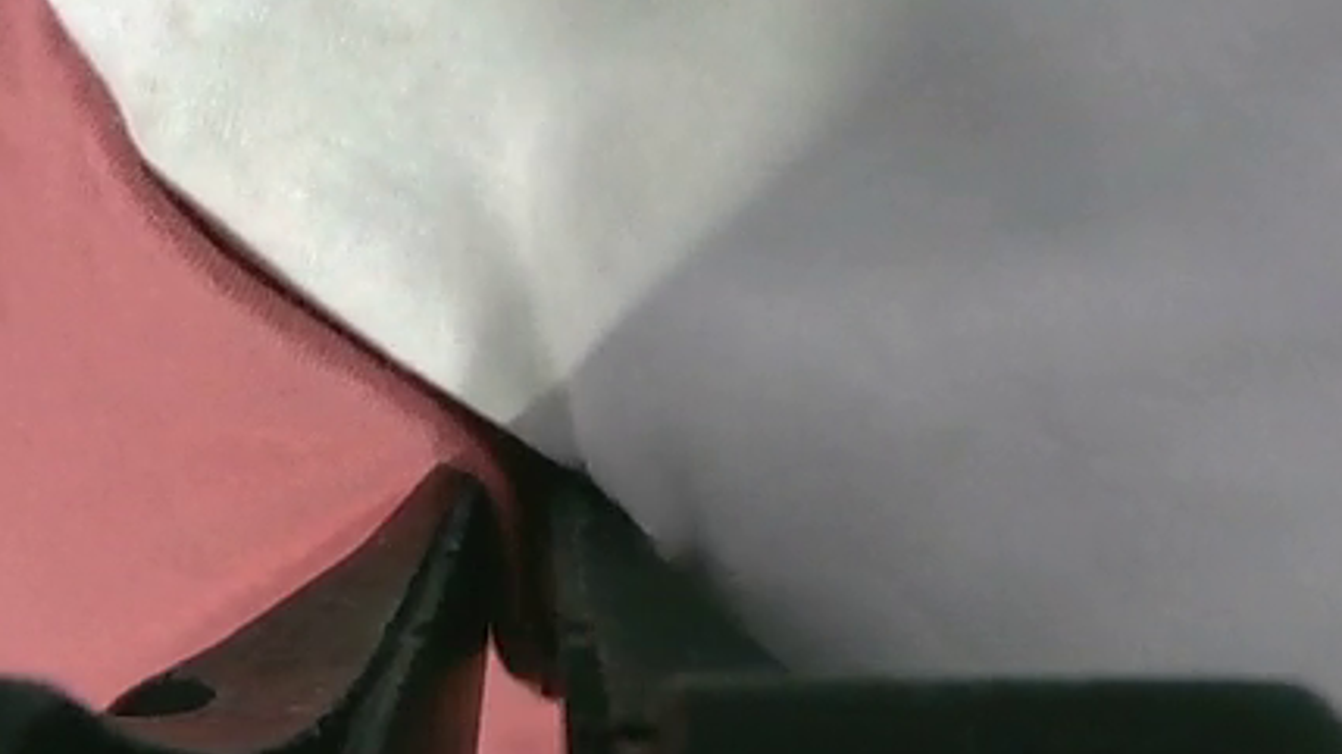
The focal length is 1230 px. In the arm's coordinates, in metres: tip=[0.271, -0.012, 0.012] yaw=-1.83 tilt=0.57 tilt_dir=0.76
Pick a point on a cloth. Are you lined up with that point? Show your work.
Cloth: at (899, 57)
Where the gripper would land: (521, 468)
Offset right in the picture ≈ 0.037 m
Offset up in the picture ≈ 0.057 m
Picture right, in the arm's axes = (cos(yaw), sin(yaw)) = (cos(-1.83), sin(-1.83)) = (-0.256, -0.967)
Picture up, in the arm's axes = (-sin(yaw), cos(yaw)) = (0.967, -0.256)
Move = offset right × picture right + offset up × picture up = 0.037 × (-0.256, -0.967) + 0.057 × (0.967, -0.256) = (0.046, -0.050) m
New position = tip + move = (0.271, -0.012) + (0.046, -0.050) = (0.317, -0.062) m
Distance to move = √(0.046² + (-0.050)²) = 0.068 m
Lined up (within 0.02 m)? 0.068 ≥ 0.02, so no
